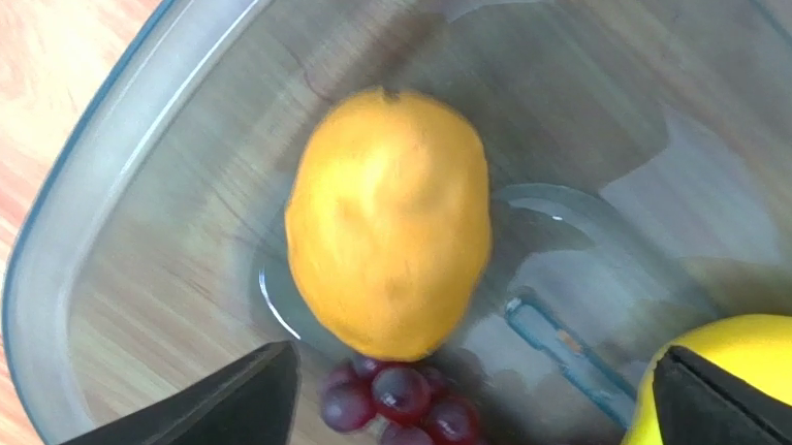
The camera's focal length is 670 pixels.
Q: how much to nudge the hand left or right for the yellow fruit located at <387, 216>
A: Left 2.4 cm
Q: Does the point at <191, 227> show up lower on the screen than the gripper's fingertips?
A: No
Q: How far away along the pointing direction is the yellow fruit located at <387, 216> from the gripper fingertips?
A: About 5.1 cm
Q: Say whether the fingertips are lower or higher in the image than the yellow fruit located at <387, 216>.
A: Lower
